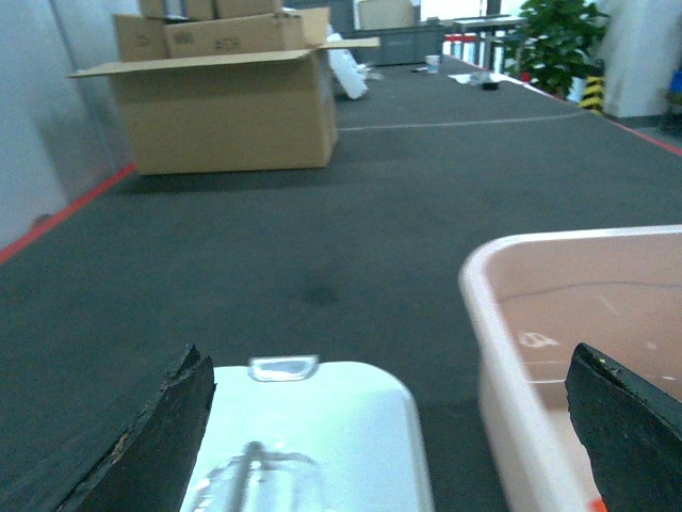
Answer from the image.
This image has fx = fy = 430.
The surface at (367, 185) and the surface at (609, 462) are 82.5 centimeters apart.
Between the surface at (609, 462) and the surface at (335, 430), the greater distance from the camera belongs to the surface at (335, 430).
The surface at (358, 445) lies at a distance from the surface at (120, 82) of about 92.6 centimeters.
The distance of the surface at (335, 430) from the surface at (233, 297) is about 26.5 centimeters.
From the camera's viewpoint, the closer of the surface at (367, 185) and the surface at (358, 445) is the surface at (358, 445).
The surface at (120, 82) appears at a camera distance of 91.4 centimeters.
Looking through the camera, the surface at (233, 297) is about 56.0 centimeters away.
The range from the camera to the surface at (559, 361) is 35.6 centimeters.
